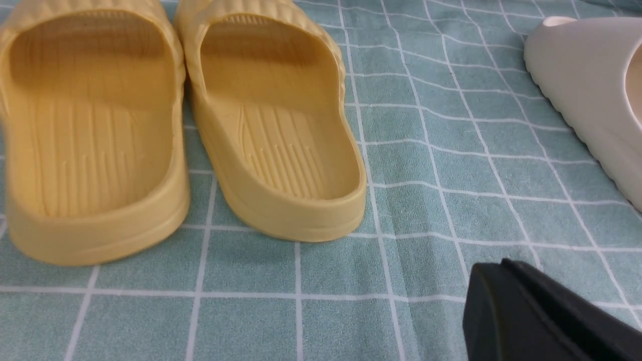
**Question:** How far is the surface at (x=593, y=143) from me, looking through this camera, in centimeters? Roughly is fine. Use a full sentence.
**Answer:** From the viewpoint of this photo, the surface at (x=593, y=143) is 34 cm away.

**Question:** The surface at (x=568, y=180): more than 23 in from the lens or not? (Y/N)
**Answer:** N

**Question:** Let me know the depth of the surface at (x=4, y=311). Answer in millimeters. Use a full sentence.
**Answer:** From where the picture was taken, the surface at (x=4, y=311) is about 194 mm away.

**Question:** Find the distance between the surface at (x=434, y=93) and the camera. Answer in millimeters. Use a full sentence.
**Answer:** Looking through the camera, the surface at (x=434, y=93) is about 367 mm away.

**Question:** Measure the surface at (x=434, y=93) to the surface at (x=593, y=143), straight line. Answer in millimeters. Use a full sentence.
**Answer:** Measured point to point, the surface at (x=434, y=93) and the surface at (x=593, y=143) are 124 mm apart.

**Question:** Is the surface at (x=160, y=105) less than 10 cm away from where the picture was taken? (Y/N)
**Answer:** N

